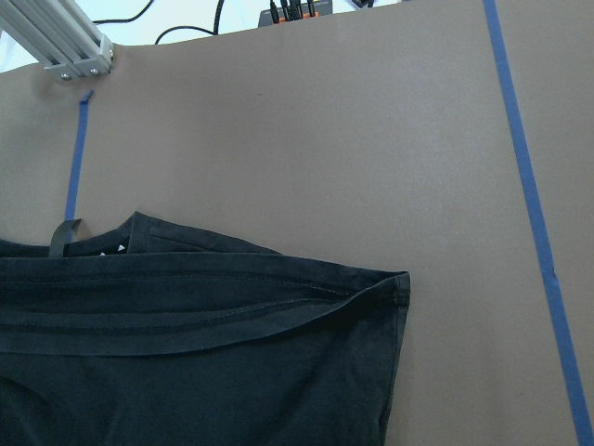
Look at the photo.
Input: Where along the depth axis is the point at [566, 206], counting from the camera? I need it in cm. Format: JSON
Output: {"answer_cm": 32.2}
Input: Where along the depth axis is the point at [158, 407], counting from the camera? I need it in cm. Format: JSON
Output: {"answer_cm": 32.7}
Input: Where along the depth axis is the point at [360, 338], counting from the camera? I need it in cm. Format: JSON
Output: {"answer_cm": 31.8}
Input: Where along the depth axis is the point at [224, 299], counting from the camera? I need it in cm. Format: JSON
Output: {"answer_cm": 34.2}
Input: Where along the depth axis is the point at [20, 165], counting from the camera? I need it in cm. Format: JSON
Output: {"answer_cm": 43.2}
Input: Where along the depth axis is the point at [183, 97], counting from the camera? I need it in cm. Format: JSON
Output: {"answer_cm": 42.1}
